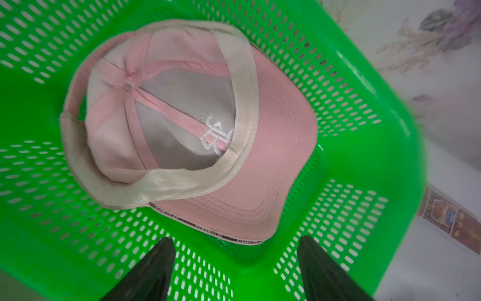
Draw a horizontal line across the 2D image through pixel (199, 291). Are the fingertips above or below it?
In the 2D image, the fingertips are above pixel (199, 291).

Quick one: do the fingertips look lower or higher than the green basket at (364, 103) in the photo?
In the photo, the fingertips appear lower than the green basket at (364, 103).

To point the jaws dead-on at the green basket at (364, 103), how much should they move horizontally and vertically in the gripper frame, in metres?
It's 0.127 m to the right and 0.049 m up in the gripper's frame.

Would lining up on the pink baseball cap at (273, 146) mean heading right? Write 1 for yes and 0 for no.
1

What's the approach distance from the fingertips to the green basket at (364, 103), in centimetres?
10.7 cm more.

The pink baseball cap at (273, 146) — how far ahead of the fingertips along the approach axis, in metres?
Around 0.125 m forward.

